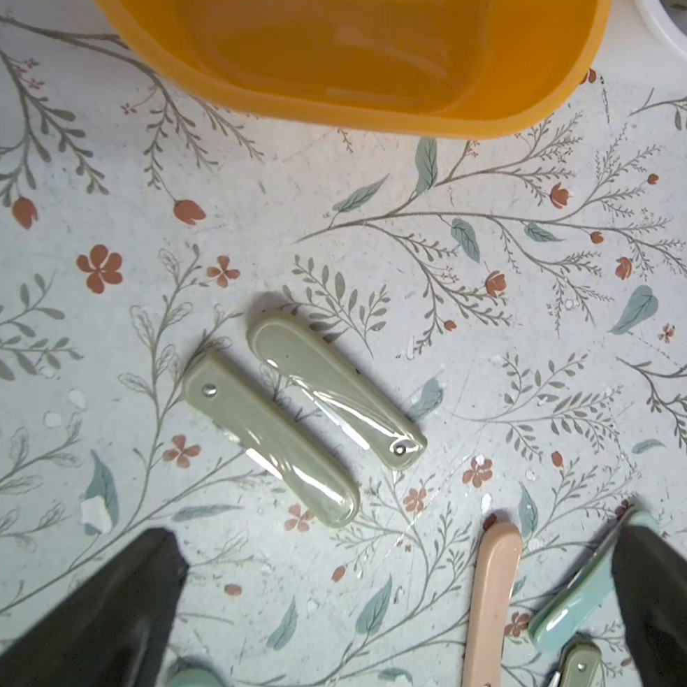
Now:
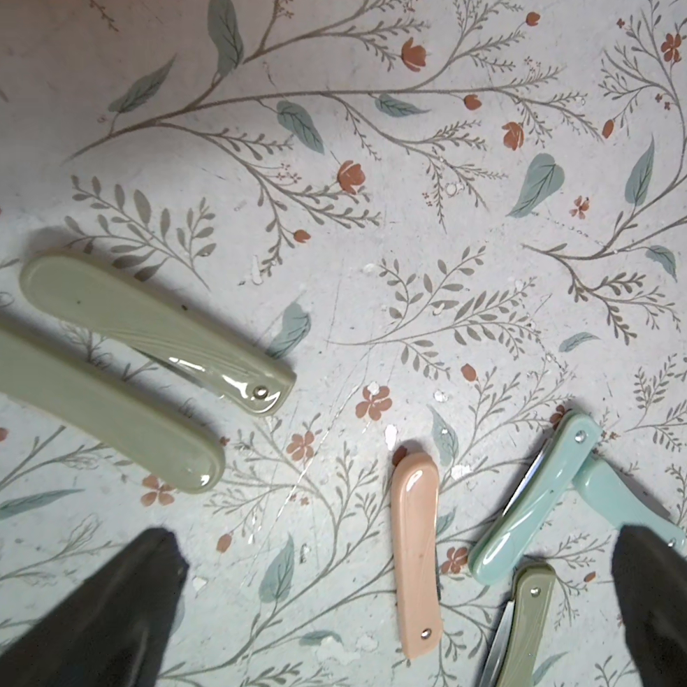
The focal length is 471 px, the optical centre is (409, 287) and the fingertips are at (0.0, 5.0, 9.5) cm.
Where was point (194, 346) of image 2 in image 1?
[359, 404]
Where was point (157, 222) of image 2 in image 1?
[347, 299]
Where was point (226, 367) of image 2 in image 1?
[379, 425]
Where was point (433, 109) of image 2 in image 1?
[566, 239]
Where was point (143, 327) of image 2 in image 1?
[326, 383]
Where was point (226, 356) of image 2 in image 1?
[380, 415]
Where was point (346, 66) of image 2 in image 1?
[508, 197]
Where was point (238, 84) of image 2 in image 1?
[428, 202]
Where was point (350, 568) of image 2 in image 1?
[432, 615]
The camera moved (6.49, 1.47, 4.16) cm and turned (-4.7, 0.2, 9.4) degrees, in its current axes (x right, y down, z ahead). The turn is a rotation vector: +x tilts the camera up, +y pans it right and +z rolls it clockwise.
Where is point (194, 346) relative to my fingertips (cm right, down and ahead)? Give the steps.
In image 1: (359, 404)
Lens distortion: small
With the camera's turn undone = (359, 404) rotated by (4.7, -0.2, -9.4) degrees = (375, 370)
Parallax in x = 375 - 194 = 181 px
Pixels from centre = 375 - 409 = -34 px
Depth = (focal length * move right - pixels from centre * move ahead) / parallax = (471 * 6.49 - (-34) * 4.16) / 181 = (3056.79 - (-141.44)) / 181 = 3198.23 / 181 = 17.7 cm
Right of the camera = (x - centre x) * depth / focal length = (194 - 409) * 17.7 / 471 = -8.1 cm
Down from the camera = (y - centre y) * depth / focal length = (346 - 287) * 17.7 / 471 = 2.2 cm
From the fingertips = (right, down, depth) - fingertips = (-8.1, 2.2, 17.7) - (0.0, 5.0, 9.5) = (-8.1, -2.8, 8.2) cm
Would the fingertips close on that exact spot? no
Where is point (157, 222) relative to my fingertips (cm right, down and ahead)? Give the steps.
In image 1: (347, 299)
Lens distortion: small
With the camera's turn undone = (347, 299) rotated by (4.7, -0.2, -9.4) degrees = (345, 271)
Parallax in x = 345 - 157 = 188 px
Pixels from centre = 345 - 409 = -64 px
Depth = (focal length * move right - pixels from centre * move ahead) / parallax = (471 * 6.49 - (-64) * 4.16) / 188 = (3056.79 - (-266.24)) / 188 = 3323.03 / 188 = 17.7 cm
Right of the camera: about -9.4 cm
Down from the camera: about -2.3 cm
From the fingertips = (right, down, depth) - fingertips = (-9.4, -2.3, 17.7) - (0.0, 5.0, 9.5) = (-9.4, -7.3, 8.2) cm
Would the fingertips close on that exact spot? no
